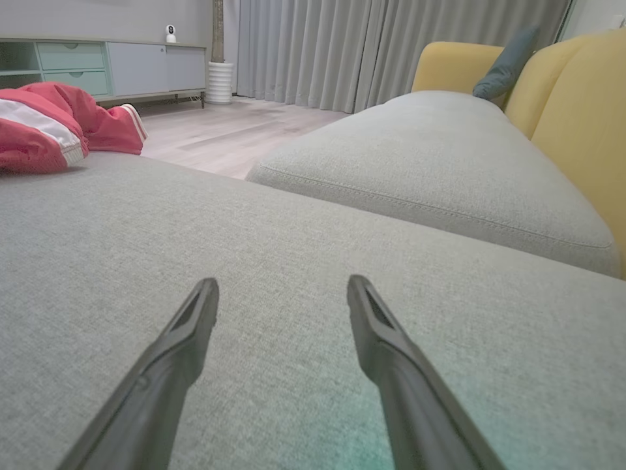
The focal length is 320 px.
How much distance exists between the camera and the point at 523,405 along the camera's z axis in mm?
123

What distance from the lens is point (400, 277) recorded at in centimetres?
19.3

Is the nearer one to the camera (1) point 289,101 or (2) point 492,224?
(2) point 492,224

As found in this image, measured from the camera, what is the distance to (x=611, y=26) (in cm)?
171.6

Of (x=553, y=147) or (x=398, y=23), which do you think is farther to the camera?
(x=398, y=23)

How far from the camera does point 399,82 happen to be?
340.6 centimetres

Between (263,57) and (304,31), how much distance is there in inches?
21.44

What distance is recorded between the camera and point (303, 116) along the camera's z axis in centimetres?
317.7

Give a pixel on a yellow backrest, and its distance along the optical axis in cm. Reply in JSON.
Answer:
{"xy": [617, 130], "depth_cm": 62.7}

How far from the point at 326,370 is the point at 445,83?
8.978ft

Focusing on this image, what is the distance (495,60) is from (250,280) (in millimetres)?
2677

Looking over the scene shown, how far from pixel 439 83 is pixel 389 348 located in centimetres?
277.7

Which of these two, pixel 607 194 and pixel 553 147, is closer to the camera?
pixel 607 194

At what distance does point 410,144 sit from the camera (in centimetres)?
60.3

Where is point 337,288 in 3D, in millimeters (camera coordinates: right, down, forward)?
(13, 29, 173)

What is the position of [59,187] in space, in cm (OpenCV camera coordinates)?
(-22.0, -4.2, 25.9)

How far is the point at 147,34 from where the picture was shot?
2.601 m

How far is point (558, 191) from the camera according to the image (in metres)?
0.523
